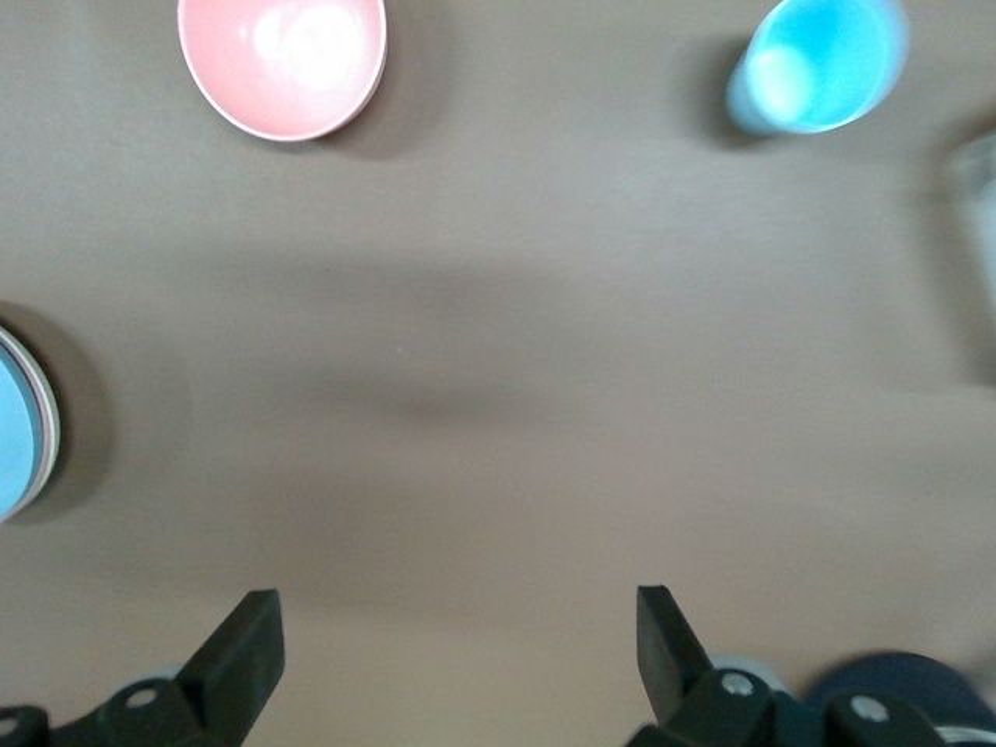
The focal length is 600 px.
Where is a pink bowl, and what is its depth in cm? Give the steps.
Location: (282, 66)
Edge pixels: (190, 70), (382, 70)
Size in the image = 382 - 190 = 192 px
Physical size: about 12.8 cm
Distance = focal length * physical size / size in the image = 600 * 12.8 / 192 = 40.0 cm
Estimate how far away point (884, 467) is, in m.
0.459
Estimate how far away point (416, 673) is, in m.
0.543
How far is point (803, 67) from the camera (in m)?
0.397
